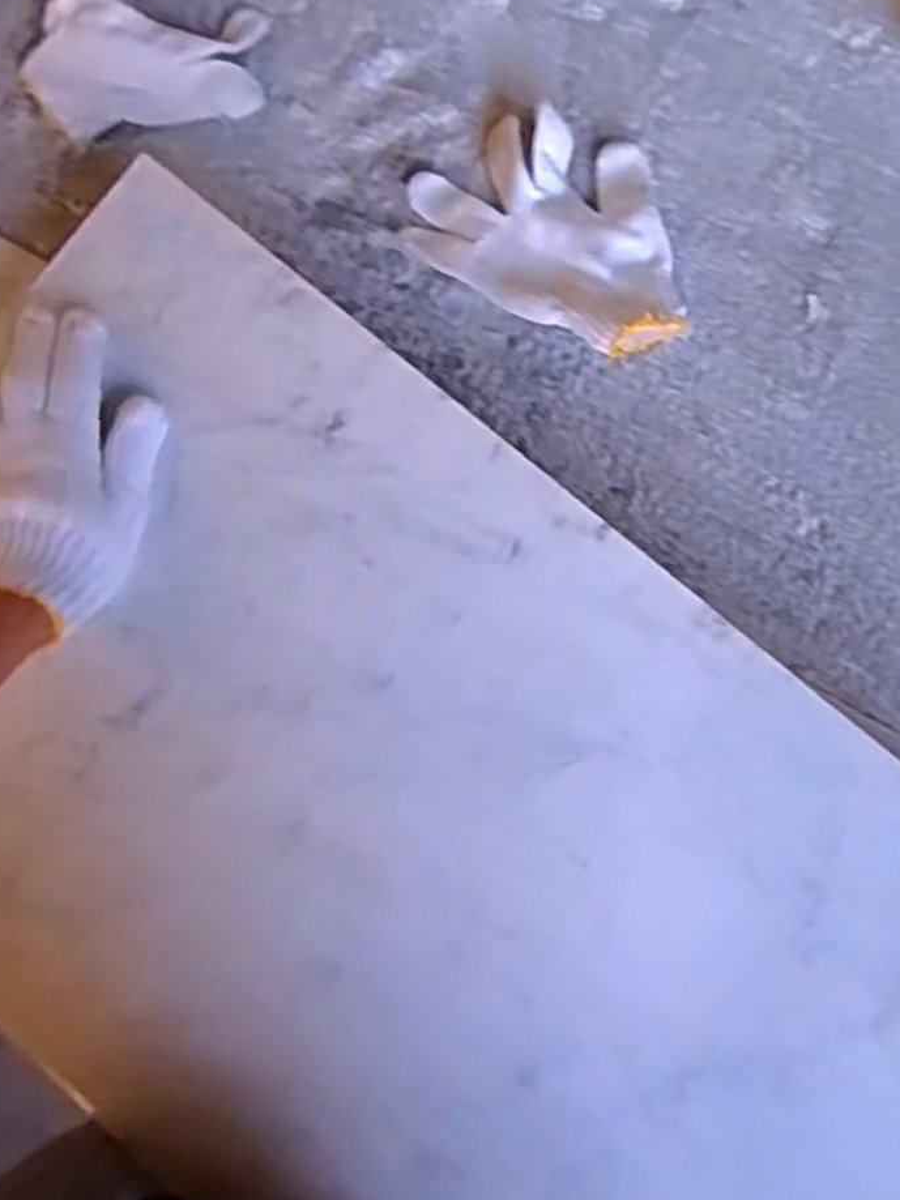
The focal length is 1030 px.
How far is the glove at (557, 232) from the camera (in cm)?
62.4
